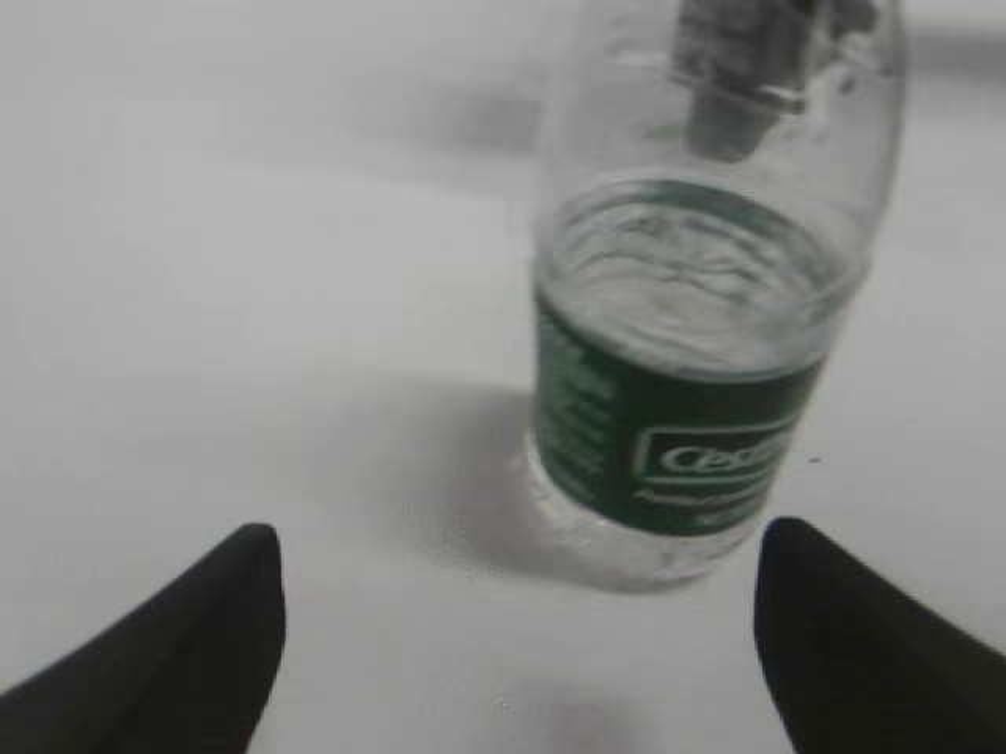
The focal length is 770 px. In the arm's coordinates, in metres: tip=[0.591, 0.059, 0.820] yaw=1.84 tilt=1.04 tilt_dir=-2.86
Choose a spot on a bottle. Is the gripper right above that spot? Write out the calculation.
Bottle: pixel (651, 424)
Where the gripper would land: (516, 701)
Gap right in the image: about 0.025 m
Gap up in the image: about 0.034 m
Image right, in the arm's axes = (cos(yaw), sin(yaw)) = (cos(1.84), sin(1.84)) = (-0.266, 0.964)
Image up, in the arm's axes = (-sin(yaw), cos(yaw)) = (-0.964, -0.266)
Move = gap right * image right + gap up * image up = 0.025 * (-0.266, 0.964) + 0.034 * (-0.964, -0.266) = (-0.039, 0.015) m
Goal = tip + move = (0.591, 0.059) + (-0.039, 0.015) = (0.552, 0.074) m
Distance to move = sqrt((-0.039)^2 + 0.015^2) = 0.042 m
Lined up (within 0.02 m)? 0.042 >= 0.02, so no
